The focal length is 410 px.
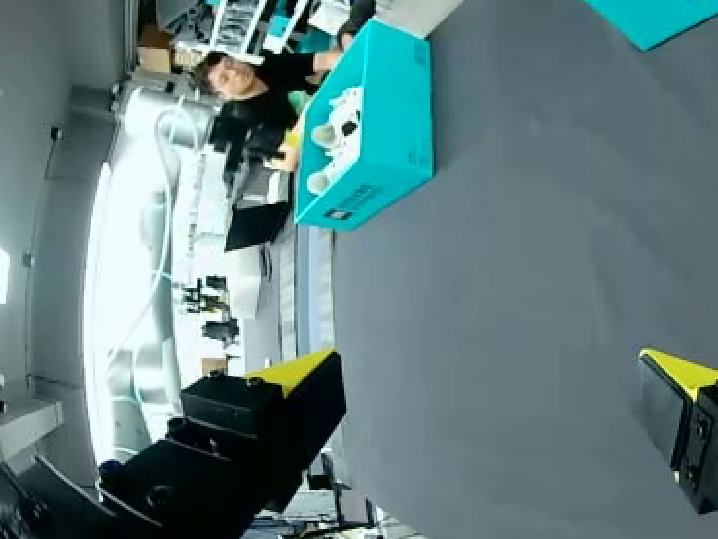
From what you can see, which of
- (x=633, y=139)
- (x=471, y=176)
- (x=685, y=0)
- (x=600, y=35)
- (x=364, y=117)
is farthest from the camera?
(x=364, y=117)

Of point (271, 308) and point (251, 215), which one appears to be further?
point (271, 308)

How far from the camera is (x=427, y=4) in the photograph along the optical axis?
2.347 m

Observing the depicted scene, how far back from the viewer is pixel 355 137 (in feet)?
2.479

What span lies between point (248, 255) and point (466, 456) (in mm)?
1812

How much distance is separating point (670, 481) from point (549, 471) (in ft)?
0.516

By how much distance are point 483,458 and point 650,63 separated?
0.547 m

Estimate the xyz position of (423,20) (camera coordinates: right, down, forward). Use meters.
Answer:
(0.340, -1.664, 2.371)

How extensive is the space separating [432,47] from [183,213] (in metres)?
4.058

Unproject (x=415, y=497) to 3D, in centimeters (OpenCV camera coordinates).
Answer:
(7.2, 43.2, 68.9)

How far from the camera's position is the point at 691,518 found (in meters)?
0.239

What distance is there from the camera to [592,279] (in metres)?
0.371

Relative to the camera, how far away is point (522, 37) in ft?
1.565

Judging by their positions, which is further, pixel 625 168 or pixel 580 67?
pixel 580 67

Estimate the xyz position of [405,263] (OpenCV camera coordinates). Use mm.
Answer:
(84, -11, 729)

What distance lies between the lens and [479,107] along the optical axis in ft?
1.835

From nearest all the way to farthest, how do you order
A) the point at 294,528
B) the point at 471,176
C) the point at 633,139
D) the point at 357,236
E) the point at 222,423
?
1. the point at 222,423
2. the point at 633,139
3. the point at 471,176
4. the point at 357,236
5. the point at 294,528

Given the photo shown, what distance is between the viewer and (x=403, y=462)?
72.4cm

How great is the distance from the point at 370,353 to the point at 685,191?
68.4 cm

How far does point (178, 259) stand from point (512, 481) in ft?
13.939

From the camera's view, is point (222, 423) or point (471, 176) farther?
point (471, 176)

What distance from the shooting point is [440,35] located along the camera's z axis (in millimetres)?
678

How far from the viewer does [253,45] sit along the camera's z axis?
3757 mm
